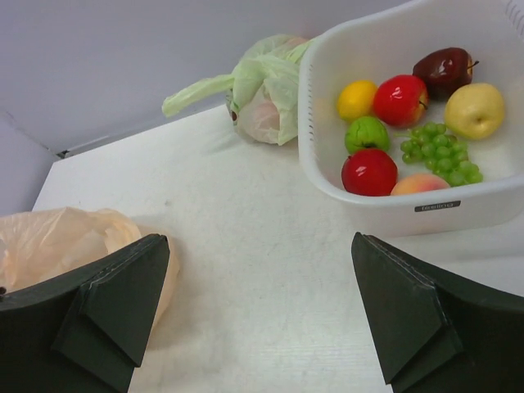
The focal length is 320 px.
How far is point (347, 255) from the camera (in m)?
0.463
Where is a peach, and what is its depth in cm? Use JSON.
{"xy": [419, 182], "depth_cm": 39.7}
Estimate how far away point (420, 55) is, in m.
0.522
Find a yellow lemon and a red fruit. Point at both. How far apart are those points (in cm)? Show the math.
Yellow lemon: at (355, 98), depth ≈ 53.1 cm
Red fruit: at (370, 172), depth ≈ 43.7 cm
Gap across the image ≈ 12.9 cm
Depth gap = 53.1 - 43.7 = 9.4 cm
Distance = √(gap across the image² + depth gap²) = √(12.9² + 9.4²) = 16.0 cm
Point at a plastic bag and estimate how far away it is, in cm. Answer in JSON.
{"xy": [44, 245], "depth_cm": 49.9}
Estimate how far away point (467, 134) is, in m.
0.441
